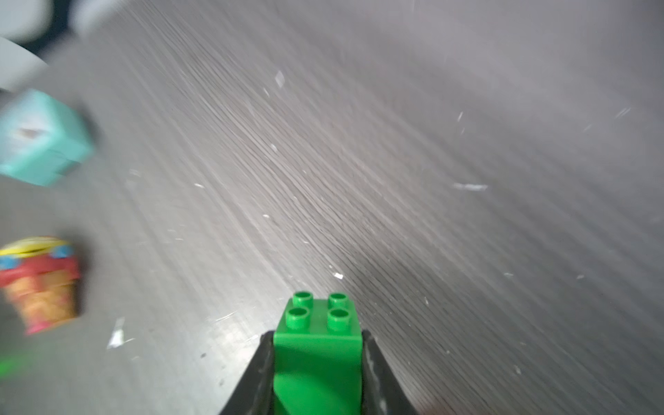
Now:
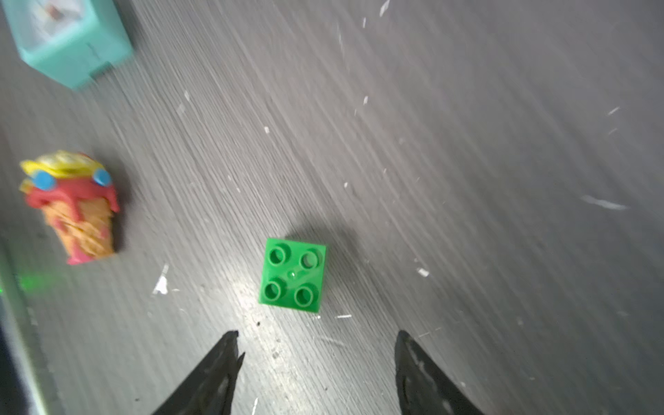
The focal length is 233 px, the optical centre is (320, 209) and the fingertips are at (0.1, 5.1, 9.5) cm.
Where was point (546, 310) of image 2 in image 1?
[445, 286]
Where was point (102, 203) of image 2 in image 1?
[63, 273]
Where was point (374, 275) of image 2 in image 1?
[298, 287]
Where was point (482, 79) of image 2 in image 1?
[358, 116]
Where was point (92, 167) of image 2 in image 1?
[56, 245]
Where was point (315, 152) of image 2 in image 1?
[238, 194]
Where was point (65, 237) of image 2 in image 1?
[28, 308]
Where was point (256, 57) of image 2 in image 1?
[188, 134]
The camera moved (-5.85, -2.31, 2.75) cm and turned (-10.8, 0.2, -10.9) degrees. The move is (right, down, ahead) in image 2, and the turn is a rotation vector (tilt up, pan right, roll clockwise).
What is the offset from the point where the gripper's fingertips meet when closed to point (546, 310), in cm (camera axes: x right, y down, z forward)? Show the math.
In image 1: (445, 286)
Lens distortion: small
Without the rotation = (445, 286) rotated by (10.8, -0.2, 10.9) degrees = (426, 260)
Shift in x = 426 − 546 = -120 px
Pixels from centre = 426 − 320 = 106 px
Depth = (focal length × move right − pixels from centre × move ahead) ÷ shift = (233 × (-5.85) − 106 × 2.75) ÷ (-120) = (-1363.05 − 291.5) ÷ (-120) = -1654.55 ÷ (-120) = 13.8 cm
Right of the camera ≈ 13.5 cm
Down from the camera ≈ 5.6 cm
From the fingertips = (right, down, depth) − fingertips = (13.5, 5.6, 13.8) − (0.1, 5.1, 9.5) = (13.4, 0.5, 4.3) cm
If I closed now, would that point be between the fingertips? no
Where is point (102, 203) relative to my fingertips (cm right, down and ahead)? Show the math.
In image 1: (63, 273)
Lens distortion: small
Without the rotation = (63, 273) rotated by (10.8, -0.2, 10.9) degrees = (61, 179)
Shift in x = 61 − 102 = -41 px
Pixels from centre = 61 − 320 = -259 px
Depth = (focal length × move right − pixels from centre × move ahead) ÷ shift = (233 × (-5.85) − (-259) × 2.75) ÷ (-41) = (-1363.05 − (-712.25)) ÷ (-41) = -650.8 ÷ (-41) = 15.9 cm
Right of the camera = (x − centre x) × depth ÷ focal length = (102 − 320) × 15.9 ÷ 233 = -14.9 cm
Down from the camera = (y − centre y) × depth ÷ focal length = (203 − 209) × 15.9 ÷ 233 = -0.4 cm
From the fingertips = (right, down, depth) − fingertips = (-14.9, -0.4, 15.9) − (0.1, 5.1, 9.5) = (-15.0, -5.5, 6.4) cm
If I closed now, would that point be between the fingertips? no
